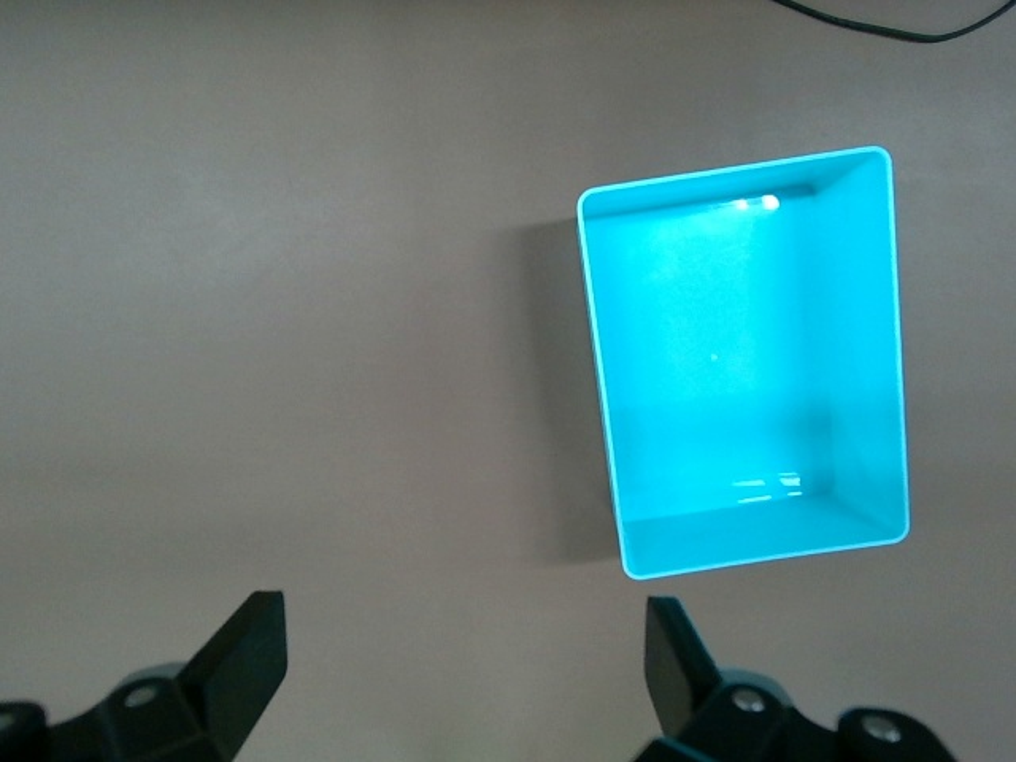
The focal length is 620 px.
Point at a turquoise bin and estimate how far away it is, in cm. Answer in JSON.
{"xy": [742, 289], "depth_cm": 57.6}
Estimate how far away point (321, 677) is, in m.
0.64
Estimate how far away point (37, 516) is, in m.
0.61
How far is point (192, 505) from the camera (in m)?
0.61
